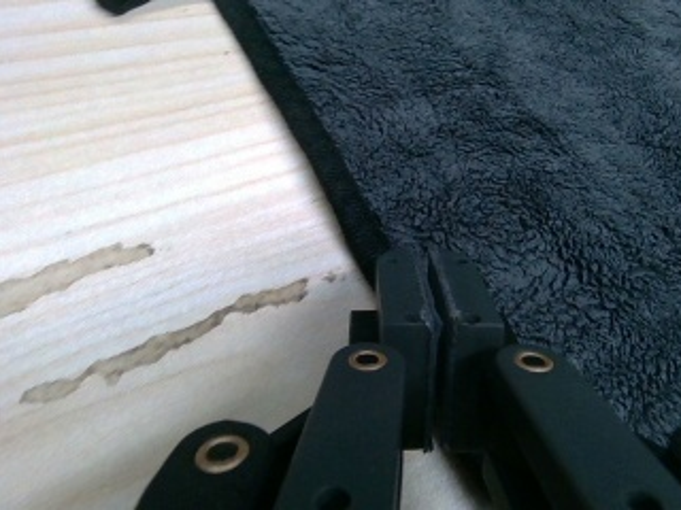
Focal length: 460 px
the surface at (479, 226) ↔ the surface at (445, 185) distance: 0.6 inches.
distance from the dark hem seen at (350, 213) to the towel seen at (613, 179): 3.5 inches.
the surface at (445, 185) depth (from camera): 5.2 inches.
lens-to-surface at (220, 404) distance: 3.9 inches.
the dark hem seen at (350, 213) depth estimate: 4.9 inches.
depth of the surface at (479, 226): 5.0 inches.
